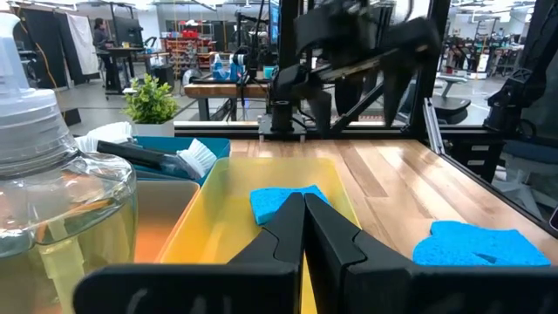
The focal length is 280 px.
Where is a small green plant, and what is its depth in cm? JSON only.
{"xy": [152, 108], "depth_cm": 69.9}
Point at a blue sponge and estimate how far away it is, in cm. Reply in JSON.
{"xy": [462, 244], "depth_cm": 35.3}
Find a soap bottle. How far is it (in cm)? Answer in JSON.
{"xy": [68, 204], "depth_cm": 10.2}
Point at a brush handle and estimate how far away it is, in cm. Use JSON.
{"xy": [148, 158], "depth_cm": 50.0}
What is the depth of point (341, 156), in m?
0.68
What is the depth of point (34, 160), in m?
0.10
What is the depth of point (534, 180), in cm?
171.4
